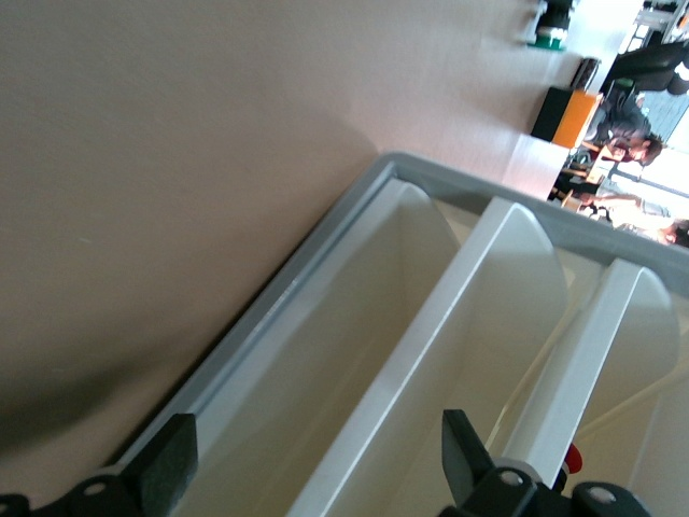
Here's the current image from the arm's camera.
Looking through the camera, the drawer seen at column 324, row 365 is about 23.4 cm away.
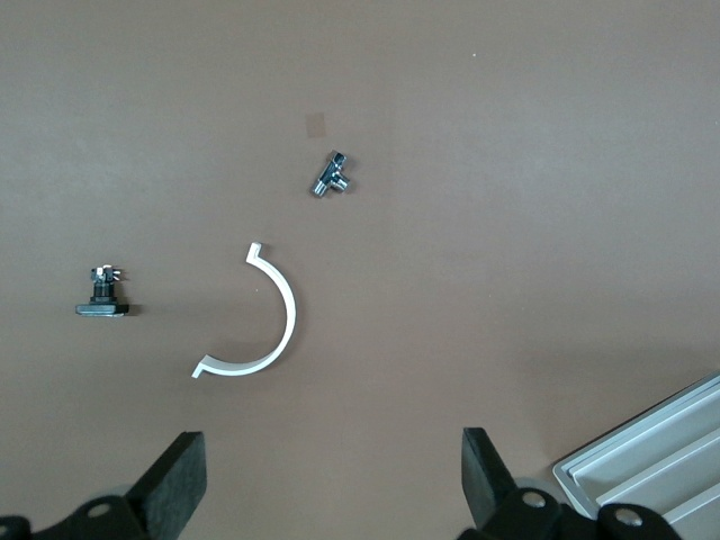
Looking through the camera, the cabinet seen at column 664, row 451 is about 55.2 cm away.
